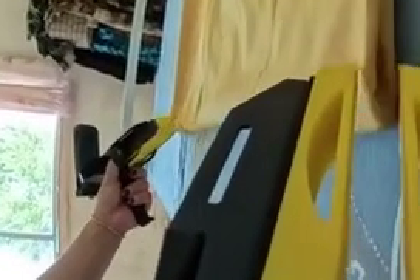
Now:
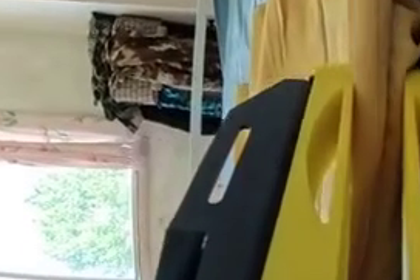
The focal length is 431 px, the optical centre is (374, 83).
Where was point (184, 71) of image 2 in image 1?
[122, 10]
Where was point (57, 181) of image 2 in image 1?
out of view
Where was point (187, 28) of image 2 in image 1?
out of view
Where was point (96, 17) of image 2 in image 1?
out of view
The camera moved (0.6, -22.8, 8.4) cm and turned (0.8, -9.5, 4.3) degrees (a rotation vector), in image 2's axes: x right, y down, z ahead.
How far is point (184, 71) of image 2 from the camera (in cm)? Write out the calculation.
Match in image 1: (122, 10)
Lens distortion: too large to triangulate
Depth by eye ≈ 237.6 cm
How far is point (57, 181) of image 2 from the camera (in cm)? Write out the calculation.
Match in image 1: out of view, so can't triangulate
Depth by eye ≈ 291.0 cm
